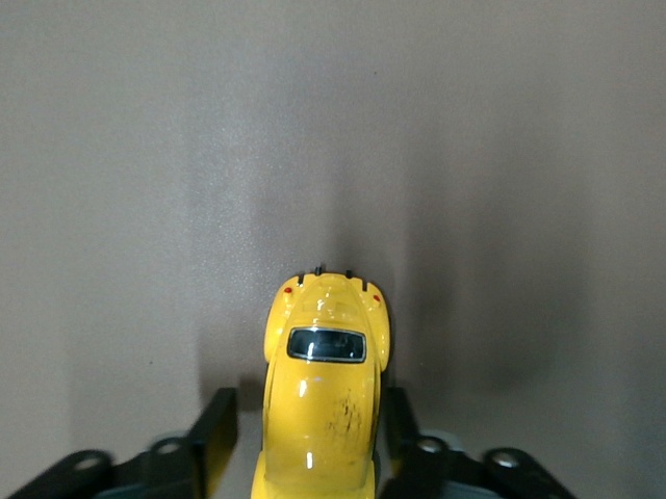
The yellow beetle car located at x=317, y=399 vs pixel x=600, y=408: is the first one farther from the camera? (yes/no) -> No
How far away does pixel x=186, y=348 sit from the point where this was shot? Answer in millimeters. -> ~166 millimeters
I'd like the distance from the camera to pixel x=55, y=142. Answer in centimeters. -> ~15.9 centimeters
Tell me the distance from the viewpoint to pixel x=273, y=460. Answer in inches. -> ~5.0 inches
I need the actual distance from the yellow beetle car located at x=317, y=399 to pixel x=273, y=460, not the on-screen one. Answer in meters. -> ~0.024 meters
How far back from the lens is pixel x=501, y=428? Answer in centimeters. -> ~16.9 centimeters
